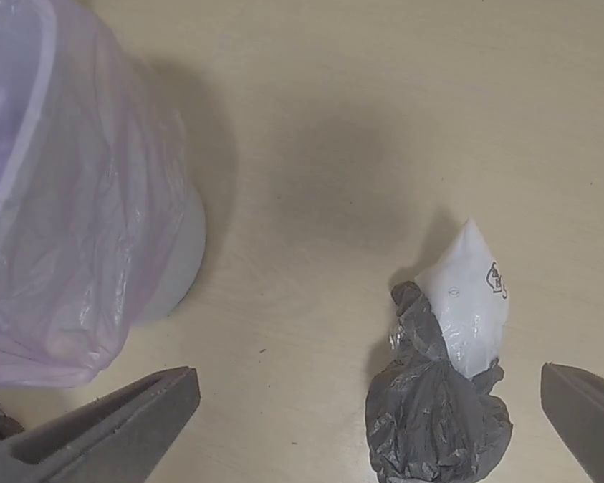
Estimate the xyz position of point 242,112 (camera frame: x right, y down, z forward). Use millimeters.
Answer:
(-69, -143, 401)

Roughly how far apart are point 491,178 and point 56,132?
0.345 m

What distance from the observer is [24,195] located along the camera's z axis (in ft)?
0.453

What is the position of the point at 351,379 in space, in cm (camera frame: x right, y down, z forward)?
(4.1, 12.2, 32.1)

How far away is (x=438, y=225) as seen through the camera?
13.01 inches

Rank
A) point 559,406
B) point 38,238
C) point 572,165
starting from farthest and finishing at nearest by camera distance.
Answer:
point 572,165
point 38,238
point 559,406

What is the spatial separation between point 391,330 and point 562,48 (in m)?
0.382

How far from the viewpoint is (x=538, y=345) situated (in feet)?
0.948

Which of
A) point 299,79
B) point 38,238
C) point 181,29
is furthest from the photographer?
point 181,29

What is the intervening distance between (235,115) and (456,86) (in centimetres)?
24.9

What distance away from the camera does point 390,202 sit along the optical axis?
345 millimetres

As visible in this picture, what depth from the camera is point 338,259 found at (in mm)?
345

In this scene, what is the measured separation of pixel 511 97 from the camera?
0.338 meters

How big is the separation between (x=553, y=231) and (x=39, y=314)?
39.3 cm

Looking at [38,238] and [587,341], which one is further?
[587,341]

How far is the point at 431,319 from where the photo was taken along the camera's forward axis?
0.839ft

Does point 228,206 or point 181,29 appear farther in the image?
point 181,29

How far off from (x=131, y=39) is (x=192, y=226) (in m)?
0.341

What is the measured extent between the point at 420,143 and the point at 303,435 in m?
0.298

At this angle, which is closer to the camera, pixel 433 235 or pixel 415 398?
pixel 415 398

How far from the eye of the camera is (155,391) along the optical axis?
8.1 centimetres

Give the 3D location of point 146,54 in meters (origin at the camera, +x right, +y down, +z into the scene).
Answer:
(-0.219, -0.245, 0.455)

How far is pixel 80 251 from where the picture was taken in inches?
6.82
